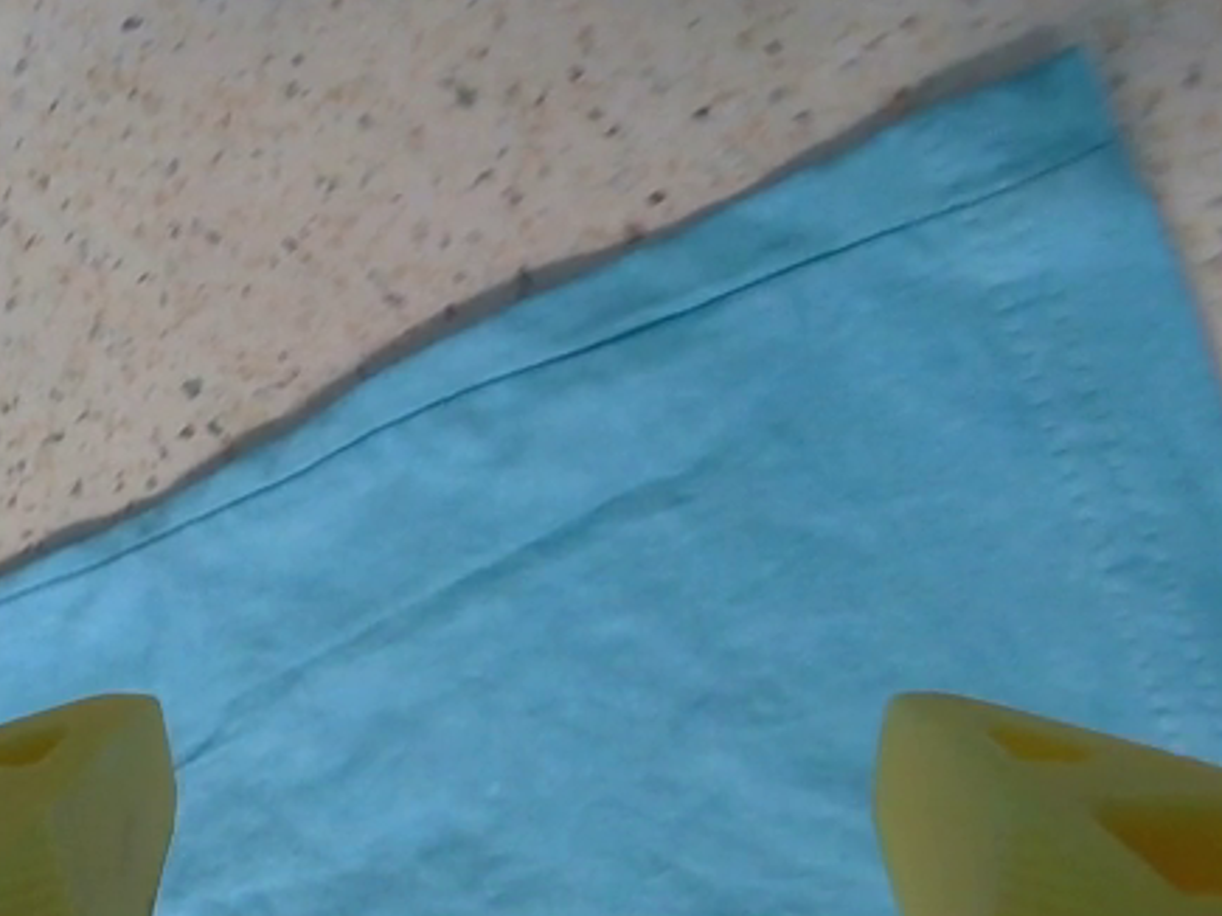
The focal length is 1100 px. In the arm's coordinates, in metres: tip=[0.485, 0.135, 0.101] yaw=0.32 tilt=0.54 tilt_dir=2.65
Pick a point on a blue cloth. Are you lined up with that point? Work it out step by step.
Blue cloth: pixel (529, 653)
Spot straight below the gripper: (729, 519)
Offset right in the picture ≈ -0.035 m
Offset up in the picture ≈ -0.026 m
Picture right, in the arm's axes = (cos(yaw), sin(yaw)) = (cos(0.32), sin(0.32)) = (0.949, 0.315)
Picture up, in the arm's axes = (-sin(yaw), cos(yaw)) = (-0.315, 0.949)
Move = offset right × picture right + offset up × picture up = -0.035 × (0.949, 0.315) + (-0.026) × (-0.315, 0.949) = (-0.025, -0.036) m
Goal = tip + move = (0.485, 0.135) + (-0.025, -0.036) = (0.460, 0.099) m
Length of the move = √((-0.025)² + (-0.036)²) = 0.044 m
Lined up (within 0.02 m)? 0.044 ≥ 0.02, so no
